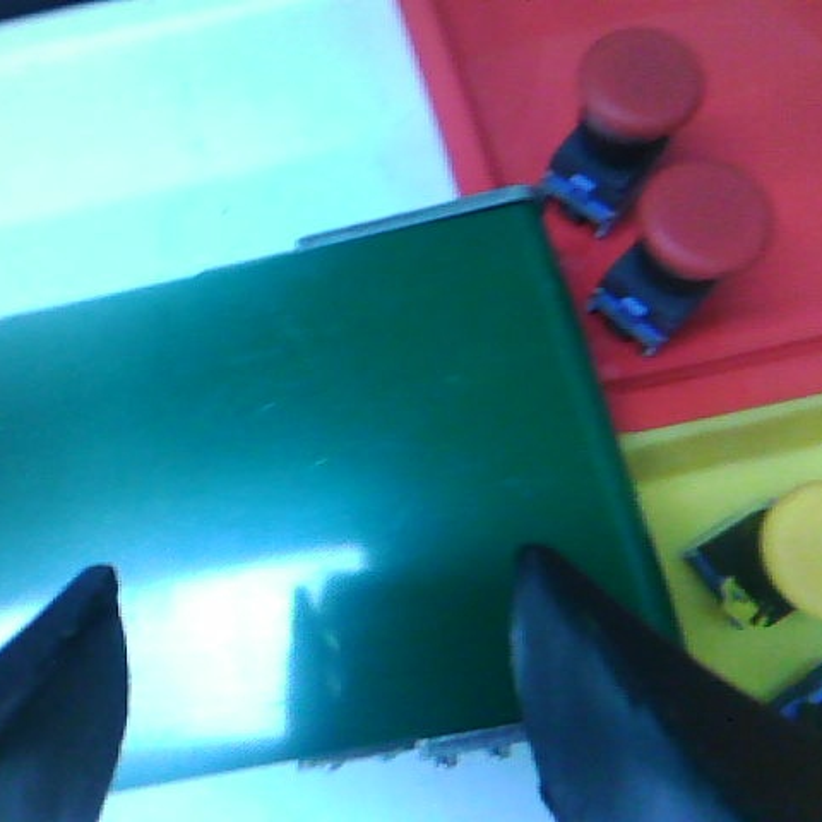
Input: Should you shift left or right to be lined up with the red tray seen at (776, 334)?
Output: right
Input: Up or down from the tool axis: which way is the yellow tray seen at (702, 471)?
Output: down
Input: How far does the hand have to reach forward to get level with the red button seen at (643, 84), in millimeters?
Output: 182 mm
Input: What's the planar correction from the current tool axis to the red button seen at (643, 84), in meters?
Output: right 0.099 m; up 0.067 m
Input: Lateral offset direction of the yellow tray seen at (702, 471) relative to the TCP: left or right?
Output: right
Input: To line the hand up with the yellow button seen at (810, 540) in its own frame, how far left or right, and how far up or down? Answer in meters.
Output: right 0.129 m; down 0.045 m
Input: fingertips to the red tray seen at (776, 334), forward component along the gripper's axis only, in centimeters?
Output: 20.2 cm
